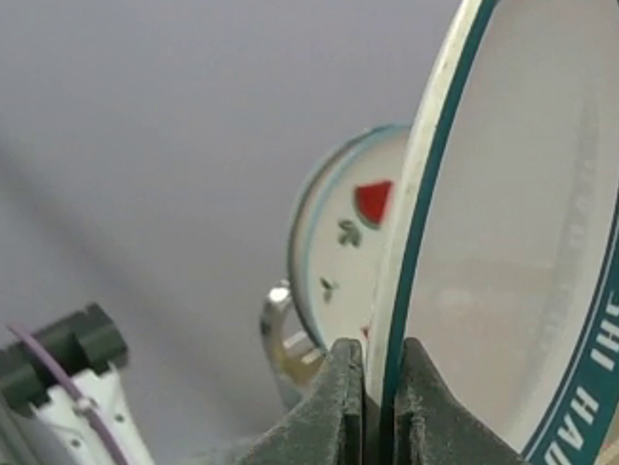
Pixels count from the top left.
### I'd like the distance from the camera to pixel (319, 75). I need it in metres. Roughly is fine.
Roughly 0.83 m.

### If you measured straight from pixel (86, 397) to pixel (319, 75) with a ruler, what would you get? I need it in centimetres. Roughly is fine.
~44 cm

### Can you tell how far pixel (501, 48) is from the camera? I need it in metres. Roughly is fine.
Somewhere near 0.16 m.

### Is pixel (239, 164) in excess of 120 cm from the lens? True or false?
false

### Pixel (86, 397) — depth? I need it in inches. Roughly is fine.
It's roughly 22 in from the lens.

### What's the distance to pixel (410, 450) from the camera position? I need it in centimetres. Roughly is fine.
Somewhere near 9 cm.

